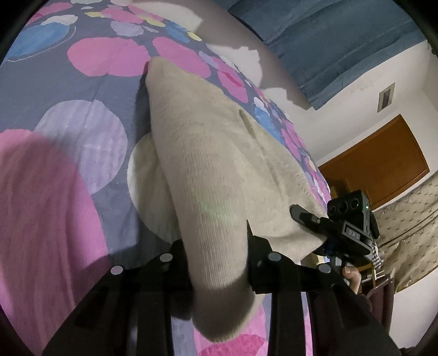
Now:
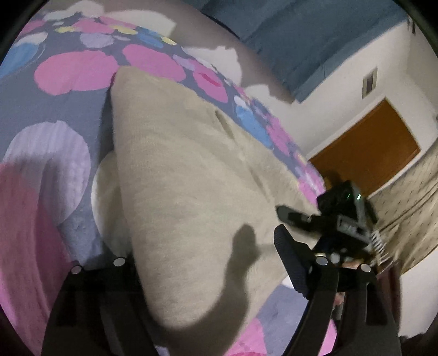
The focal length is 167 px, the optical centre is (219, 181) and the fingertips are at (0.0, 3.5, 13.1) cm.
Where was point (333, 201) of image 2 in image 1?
[342, 208]
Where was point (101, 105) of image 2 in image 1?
[135, 91]
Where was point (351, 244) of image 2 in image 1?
[353, 249]
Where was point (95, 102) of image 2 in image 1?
[130, 88]
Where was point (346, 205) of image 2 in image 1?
[352, 213]
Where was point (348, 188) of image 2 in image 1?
[357, 197]
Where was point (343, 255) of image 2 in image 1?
[344, 259]
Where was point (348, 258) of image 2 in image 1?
[349, 263]
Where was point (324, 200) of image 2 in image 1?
[333, 206]
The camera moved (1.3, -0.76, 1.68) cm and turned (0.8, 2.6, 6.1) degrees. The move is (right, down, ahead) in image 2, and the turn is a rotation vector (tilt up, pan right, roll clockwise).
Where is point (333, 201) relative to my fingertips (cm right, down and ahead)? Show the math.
Same point in image 1: (342, 208)
Lens distortion: too large to triangulate
Estimated depth ≈ 22.3 cm
Right of the camera ≈ 18.4 cm
Down from the camera ≈ 3.2 cm
Offset = (right, down, depth) − fingertips = (18.4, 3.2, 22.3) − (0.0, 3.5, 13.1) = (18.4, -0.3, 9.2) cm
Is that point where the fingertips would close? no
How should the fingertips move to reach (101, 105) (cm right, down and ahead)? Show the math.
Same point in image 1: (135, 91)
Lens distortion: too large to triangulate
Estimated depth ≈ 11.9 cm
Right of the camera ≈ -11.5 cm
Down from the camera ≈ -7.4 cm
Offset = (right, down, depth) − fingertips = (-11.5, -7.4, 11.9) − (0.0, 3.5, 13.1) = (-11.5, -10.9, -1.2) cm
Is that point where the fingertips would close? no
